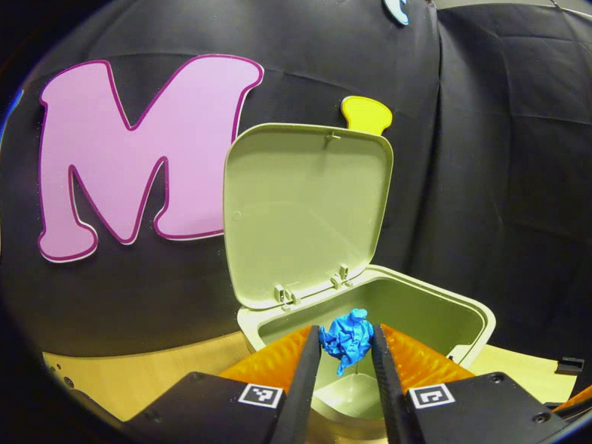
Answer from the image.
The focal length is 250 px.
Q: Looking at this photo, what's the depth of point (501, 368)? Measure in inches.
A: Approximately 10.5 in.
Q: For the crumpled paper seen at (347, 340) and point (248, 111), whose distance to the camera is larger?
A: Point (248, 111) is more distant.
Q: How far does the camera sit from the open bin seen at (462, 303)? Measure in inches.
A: Roughly 8.0 in.
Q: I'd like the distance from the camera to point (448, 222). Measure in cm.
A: Around 69.8 cm.
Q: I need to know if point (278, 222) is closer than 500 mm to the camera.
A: yes
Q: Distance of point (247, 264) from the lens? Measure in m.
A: It's roughly 0.222 m from the lens.
